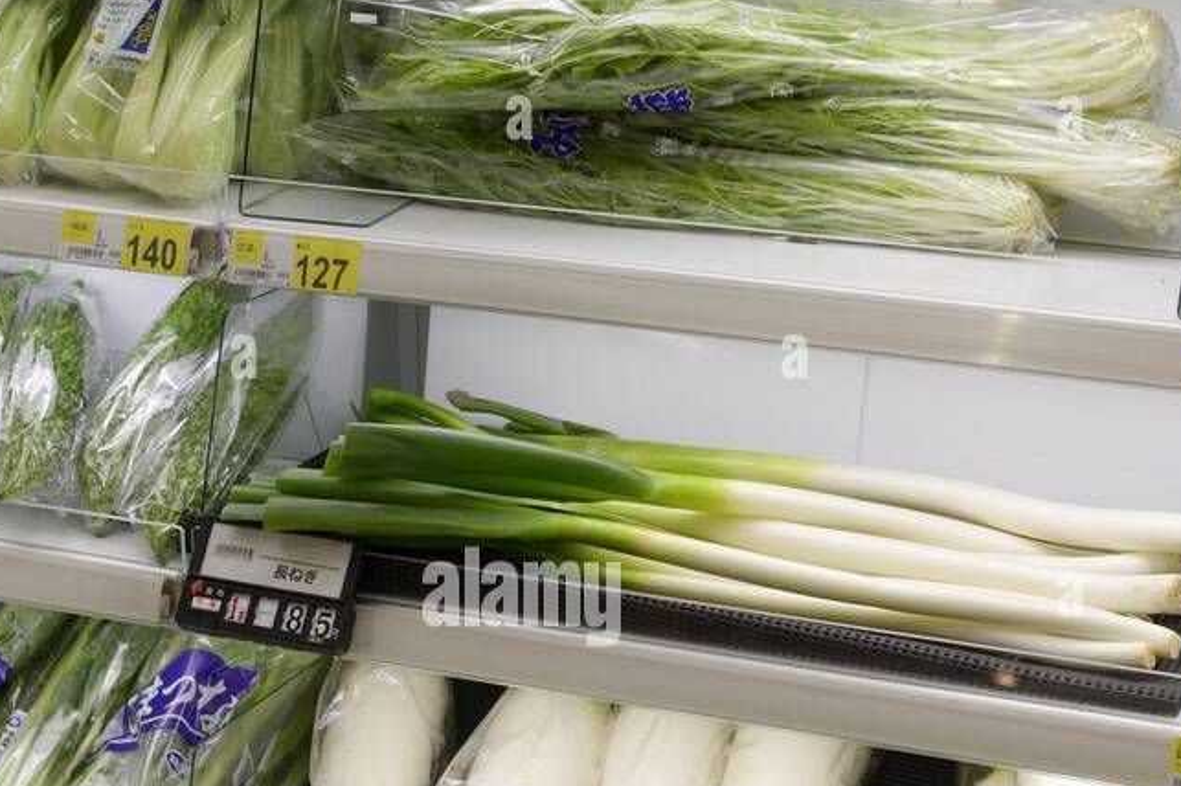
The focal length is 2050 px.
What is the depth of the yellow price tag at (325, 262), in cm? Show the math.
Opposite edges: (290, 265), (362, 265)
True span ≈ 7.3 cm
Apparent span = 362 - 290 = 72 px
Depth = focal length × true span / apparent span = 2050 × 7.3 / 72 = 207.8 cm
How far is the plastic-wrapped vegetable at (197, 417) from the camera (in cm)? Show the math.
Opposite edges: (278, 291), (106, 529)
True span ≈ 34.0 cm
Apparent span = √((278 - 106)² + (529 - 291)²) = 294 px
Depth = focal length × true span / apparent span = 2050 × 34.0 / 294 = 237.1 cm
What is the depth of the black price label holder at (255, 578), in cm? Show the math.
Opposite edges: (182, 578), (355, 608)
True span ≈ 18.4 cm
Apparent span = √((355 - 182)² + (608 - 578)²) = 176 px
Depth = focal length × true span / apparent span = 2050 × 18.4 / 176 = 214.3 cm
